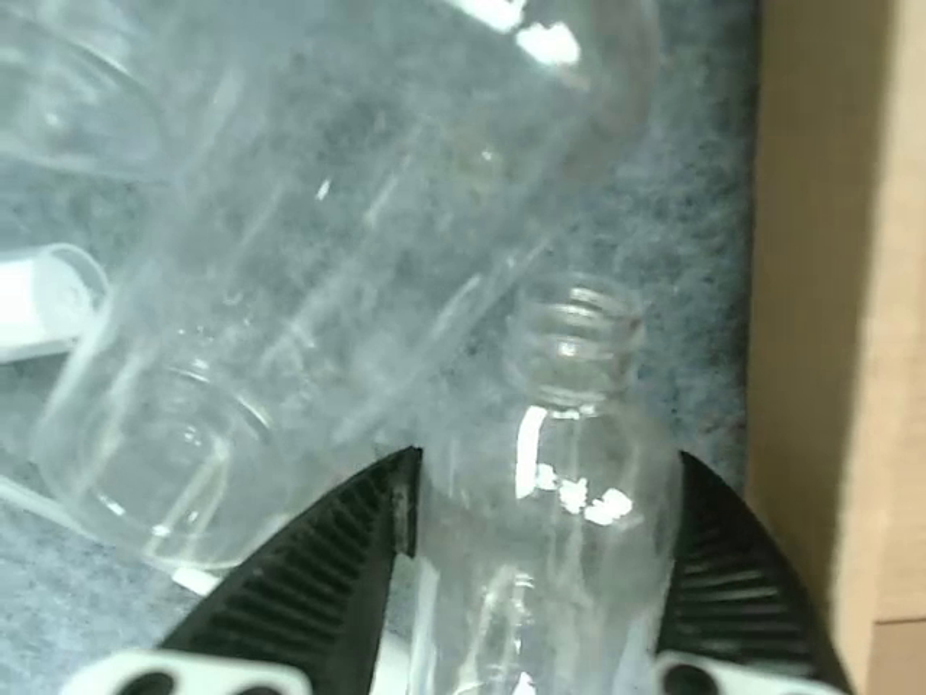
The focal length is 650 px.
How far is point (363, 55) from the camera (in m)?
0.10
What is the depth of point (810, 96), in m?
0.08
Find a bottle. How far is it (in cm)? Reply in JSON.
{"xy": [551, 488], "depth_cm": 10.7}
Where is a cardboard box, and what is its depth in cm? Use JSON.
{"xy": [837, 343], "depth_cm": 7.7}
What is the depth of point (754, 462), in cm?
11.4
